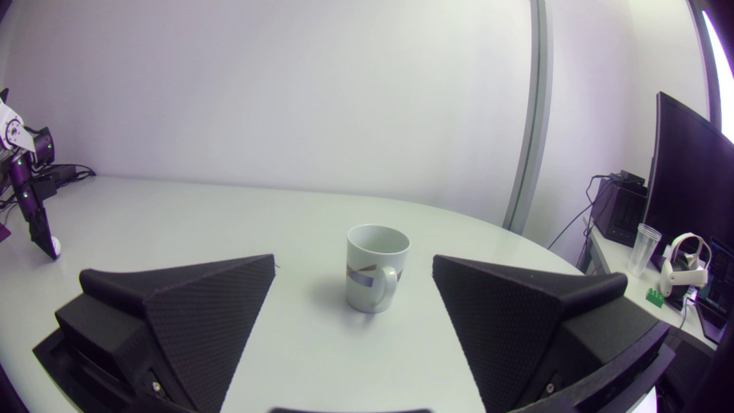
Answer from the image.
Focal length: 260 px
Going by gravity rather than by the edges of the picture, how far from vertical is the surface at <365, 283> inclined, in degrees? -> 4 degrees
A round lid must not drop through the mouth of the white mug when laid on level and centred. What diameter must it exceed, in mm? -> 75 mm
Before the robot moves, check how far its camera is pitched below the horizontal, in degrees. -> 20 degrees
